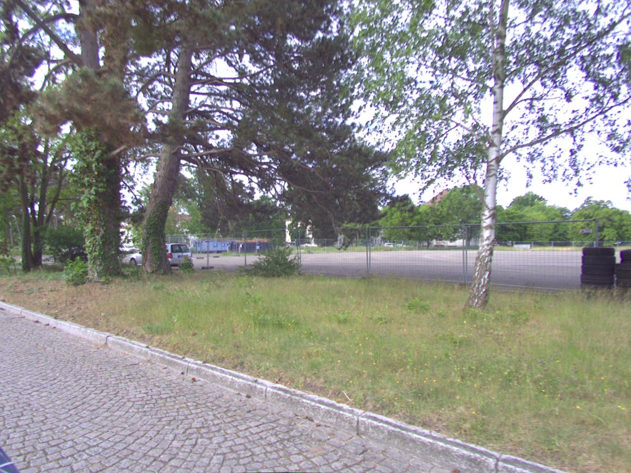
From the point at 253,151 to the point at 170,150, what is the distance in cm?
424

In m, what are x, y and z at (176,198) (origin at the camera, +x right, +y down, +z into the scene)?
(-5.85, -1.56, 16.18)

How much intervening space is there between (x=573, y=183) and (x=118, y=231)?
11052 millimetres

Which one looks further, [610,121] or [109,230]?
[109,230]

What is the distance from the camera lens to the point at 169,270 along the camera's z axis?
13135mm

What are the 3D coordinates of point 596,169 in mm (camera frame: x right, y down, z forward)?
(5354, -1251, 7994)

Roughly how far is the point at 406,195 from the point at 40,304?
9.64m

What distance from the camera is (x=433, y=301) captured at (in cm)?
820

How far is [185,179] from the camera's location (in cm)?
1932

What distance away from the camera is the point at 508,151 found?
7.16 meters

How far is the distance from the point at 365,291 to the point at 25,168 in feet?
41.5

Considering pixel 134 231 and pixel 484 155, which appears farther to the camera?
pixel 134 231

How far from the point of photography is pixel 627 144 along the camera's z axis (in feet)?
23.3

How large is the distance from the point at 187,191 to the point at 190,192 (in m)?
0.15

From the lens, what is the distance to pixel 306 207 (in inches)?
543

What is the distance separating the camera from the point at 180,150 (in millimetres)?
13907

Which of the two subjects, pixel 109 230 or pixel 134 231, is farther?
pixel 134 231

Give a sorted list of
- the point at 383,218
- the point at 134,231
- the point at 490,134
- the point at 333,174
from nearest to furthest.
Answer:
1. the point at 490,134
2. the point at 333,174
3. the point at 383,218
4. the point at 134,231

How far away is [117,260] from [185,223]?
139ft

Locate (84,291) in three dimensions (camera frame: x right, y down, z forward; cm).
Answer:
(-564, 130, 919)

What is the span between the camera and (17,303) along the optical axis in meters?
8.94

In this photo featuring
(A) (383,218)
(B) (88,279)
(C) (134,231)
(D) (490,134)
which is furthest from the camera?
(C) (134,231)

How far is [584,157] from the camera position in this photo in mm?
8145
